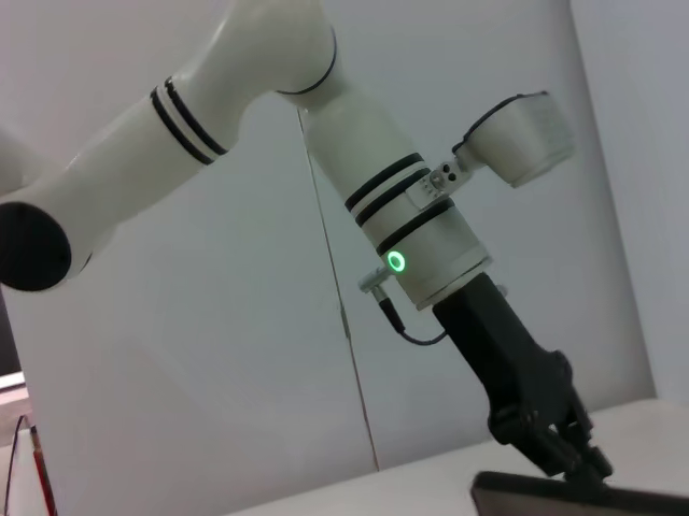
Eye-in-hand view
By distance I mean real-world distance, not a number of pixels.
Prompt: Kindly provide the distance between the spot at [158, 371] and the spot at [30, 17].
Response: roughly 43.7 centimetres

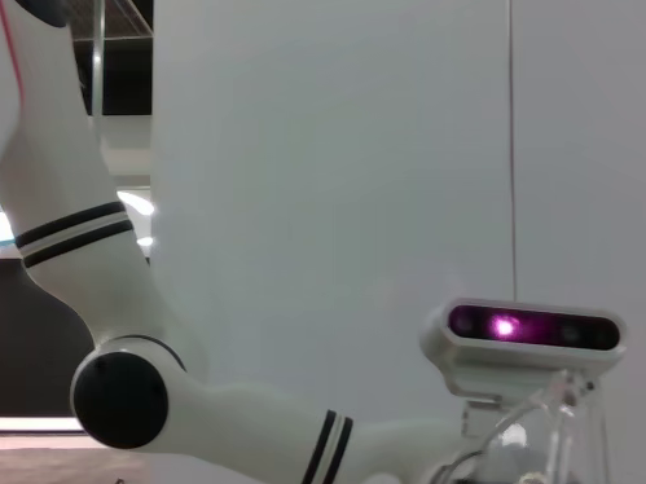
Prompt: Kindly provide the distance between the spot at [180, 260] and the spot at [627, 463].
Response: roughly 49.2 centimetres

